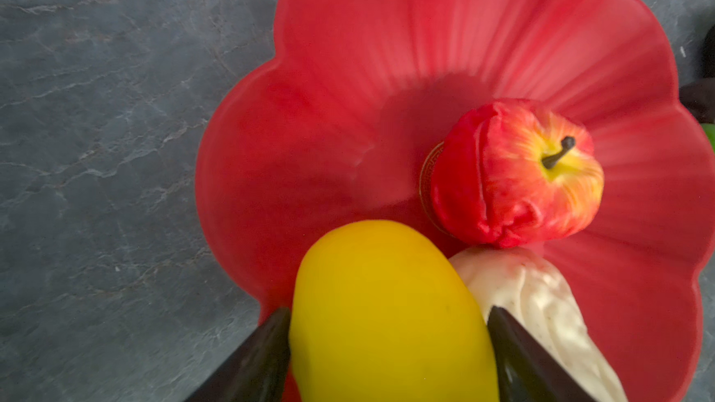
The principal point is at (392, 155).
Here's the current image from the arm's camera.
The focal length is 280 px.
Report the 3D vector pointing from the gripper's fingertips to the yellow lemon. Axes: x right, y down, z forward. Units: m.
Answer:
(0.000, -0.009, -0.023)
